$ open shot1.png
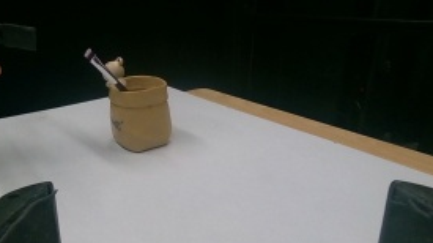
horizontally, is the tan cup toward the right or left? left
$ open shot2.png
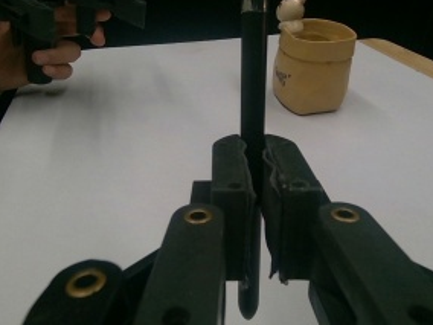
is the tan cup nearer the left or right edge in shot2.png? right
